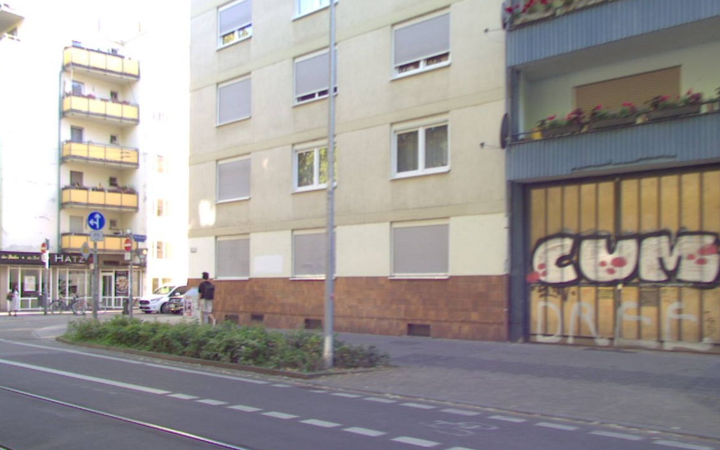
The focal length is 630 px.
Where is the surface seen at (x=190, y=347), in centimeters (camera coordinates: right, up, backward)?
(-399, -279, -1458)

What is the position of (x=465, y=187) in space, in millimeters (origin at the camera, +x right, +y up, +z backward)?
(2727, 931, -16551)

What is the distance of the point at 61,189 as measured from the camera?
38.4m

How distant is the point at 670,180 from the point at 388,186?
7.27 meters

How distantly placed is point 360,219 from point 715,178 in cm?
910

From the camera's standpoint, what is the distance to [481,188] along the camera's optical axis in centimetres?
1626

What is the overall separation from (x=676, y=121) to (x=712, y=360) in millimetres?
4619

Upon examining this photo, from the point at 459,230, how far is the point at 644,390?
7712 millimetres

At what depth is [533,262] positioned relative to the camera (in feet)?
50.2

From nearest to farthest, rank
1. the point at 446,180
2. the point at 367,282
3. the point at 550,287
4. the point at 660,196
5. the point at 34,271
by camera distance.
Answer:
1. the point at 660,196
2. the point at 550,287
3. the point at 446,180
4. the point at 367,282
5. the point at 34,271

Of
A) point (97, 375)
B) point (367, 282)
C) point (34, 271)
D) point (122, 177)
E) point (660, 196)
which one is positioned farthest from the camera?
point (122, 177)

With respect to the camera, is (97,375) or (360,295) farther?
(360,295)

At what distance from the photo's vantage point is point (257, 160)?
21810 millimetres

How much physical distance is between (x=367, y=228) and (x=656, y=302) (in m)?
7.98

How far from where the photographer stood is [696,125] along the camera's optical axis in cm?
1279

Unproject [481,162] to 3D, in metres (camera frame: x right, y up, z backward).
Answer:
(3.06, 1.52, -16.32)

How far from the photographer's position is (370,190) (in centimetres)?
1852

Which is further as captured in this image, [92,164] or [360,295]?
[92,164]

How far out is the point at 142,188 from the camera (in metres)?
39.9

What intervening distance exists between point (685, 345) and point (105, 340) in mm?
13915

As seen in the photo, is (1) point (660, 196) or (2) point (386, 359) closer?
(2) point (386, 359)

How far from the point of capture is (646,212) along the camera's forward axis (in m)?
13.9

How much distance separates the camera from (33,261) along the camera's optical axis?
119 feet
